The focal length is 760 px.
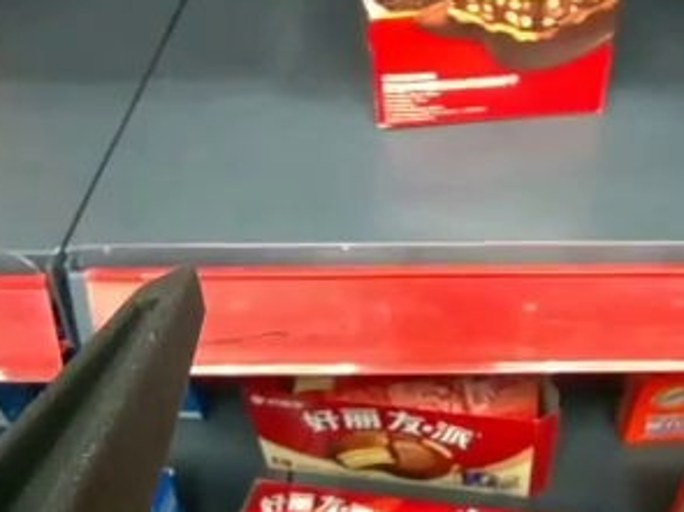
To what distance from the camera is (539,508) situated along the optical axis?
2.080ft

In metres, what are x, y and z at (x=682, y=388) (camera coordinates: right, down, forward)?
(0.293, 0.113, 0.610)

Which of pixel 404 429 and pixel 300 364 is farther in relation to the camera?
pixel 404 429

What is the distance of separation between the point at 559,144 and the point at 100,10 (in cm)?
26.9

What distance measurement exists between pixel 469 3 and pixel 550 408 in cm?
37.9

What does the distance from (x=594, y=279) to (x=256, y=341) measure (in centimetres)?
12.5

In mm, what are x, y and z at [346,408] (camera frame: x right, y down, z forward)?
(5, 126, 615)

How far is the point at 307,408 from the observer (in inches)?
24.71

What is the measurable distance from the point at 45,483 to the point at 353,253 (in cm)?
19.8

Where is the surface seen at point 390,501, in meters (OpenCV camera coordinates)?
(0.036, 0.178, 0.534)

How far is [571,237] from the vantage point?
0.883 feet

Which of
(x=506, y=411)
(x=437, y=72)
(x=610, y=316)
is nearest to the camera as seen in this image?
(x=610, y=316)

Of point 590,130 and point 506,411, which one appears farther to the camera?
point 506,411

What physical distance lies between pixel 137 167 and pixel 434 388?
33.7 centimetres

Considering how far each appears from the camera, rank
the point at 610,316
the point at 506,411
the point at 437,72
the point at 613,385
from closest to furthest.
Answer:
the point at 610,316 < the point at 437,72 < the point at 506,411 < the point at 613,385

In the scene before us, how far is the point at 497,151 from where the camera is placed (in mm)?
313

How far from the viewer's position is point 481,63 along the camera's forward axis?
31.2 centimetres

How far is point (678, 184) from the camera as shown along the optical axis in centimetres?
28.6

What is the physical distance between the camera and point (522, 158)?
309mm

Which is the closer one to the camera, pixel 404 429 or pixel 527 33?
pixel 527 33

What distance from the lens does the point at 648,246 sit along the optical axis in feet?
0.862

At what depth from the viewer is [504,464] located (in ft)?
2.004

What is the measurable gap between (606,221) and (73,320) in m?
0.205
